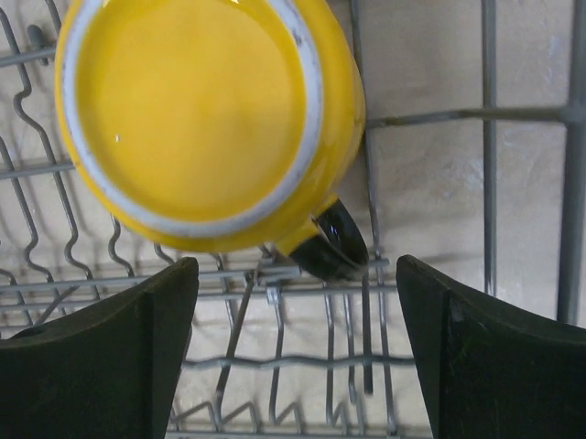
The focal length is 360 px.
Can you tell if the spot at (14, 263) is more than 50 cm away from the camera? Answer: Nope.
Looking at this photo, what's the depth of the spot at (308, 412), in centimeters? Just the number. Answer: 22.6
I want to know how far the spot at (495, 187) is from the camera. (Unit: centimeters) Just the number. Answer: 16.8
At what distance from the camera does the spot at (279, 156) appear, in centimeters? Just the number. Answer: 8.8
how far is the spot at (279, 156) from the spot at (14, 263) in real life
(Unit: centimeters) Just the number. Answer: 23.4
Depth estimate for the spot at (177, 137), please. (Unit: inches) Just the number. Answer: 3.7
